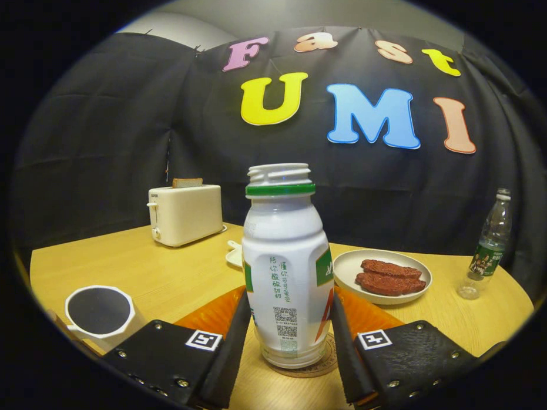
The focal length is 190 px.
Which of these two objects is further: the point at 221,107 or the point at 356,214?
the point at 221,107

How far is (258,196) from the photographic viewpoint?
3.55 inches

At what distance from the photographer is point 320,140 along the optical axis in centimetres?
62.5

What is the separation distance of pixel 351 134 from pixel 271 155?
30.5 centimetres

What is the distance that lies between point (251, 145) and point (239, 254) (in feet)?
1.690

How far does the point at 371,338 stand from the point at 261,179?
3.88 inches

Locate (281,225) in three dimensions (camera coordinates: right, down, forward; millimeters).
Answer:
(4, 11, 87)

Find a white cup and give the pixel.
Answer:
[99,313]

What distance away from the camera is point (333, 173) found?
62.1 centimetres

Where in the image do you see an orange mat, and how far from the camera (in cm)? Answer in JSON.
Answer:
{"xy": [211, 313], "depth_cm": 9.1}

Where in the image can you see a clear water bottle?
(490, 246)

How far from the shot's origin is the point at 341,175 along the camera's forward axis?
611mm

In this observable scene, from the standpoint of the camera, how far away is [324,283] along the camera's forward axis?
9.3cm

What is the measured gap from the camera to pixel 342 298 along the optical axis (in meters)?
0.104

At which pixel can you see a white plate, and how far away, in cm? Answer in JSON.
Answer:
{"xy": [346, 266], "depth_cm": 33.7}

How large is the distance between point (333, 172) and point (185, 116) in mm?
874

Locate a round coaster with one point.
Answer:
[322, 365]

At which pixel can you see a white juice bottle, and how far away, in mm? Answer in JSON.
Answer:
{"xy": [287, 269], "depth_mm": 85}

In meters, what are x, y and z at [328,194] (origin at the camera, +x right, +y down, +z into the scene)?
(0.185, -0.044, 0.638)

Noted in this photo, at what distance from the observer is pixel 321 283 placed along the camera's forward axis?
0.091 metres

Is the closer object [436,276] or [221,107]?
[436,276]

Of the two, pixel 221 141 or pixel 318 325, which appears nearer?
pixel 318 325

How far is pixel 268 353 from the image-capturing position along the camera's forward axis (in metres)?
0.103
